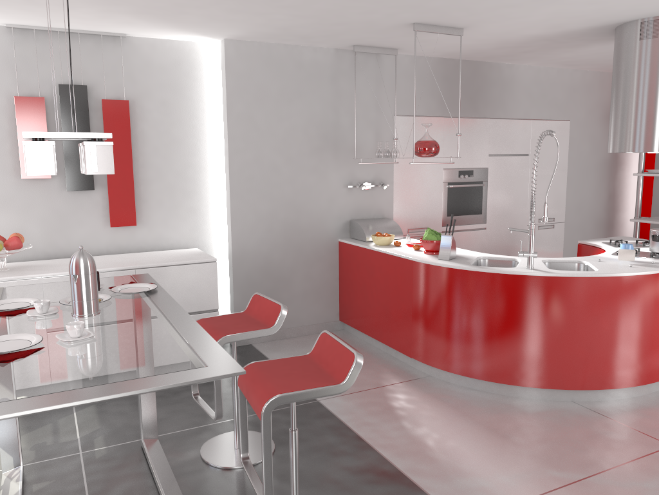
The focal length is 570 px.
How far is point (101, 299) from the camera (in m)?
2.556
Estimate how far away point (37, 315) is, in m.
2.359
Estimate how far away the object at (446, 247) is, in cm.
425.7
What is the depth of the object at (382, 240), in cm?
498.4
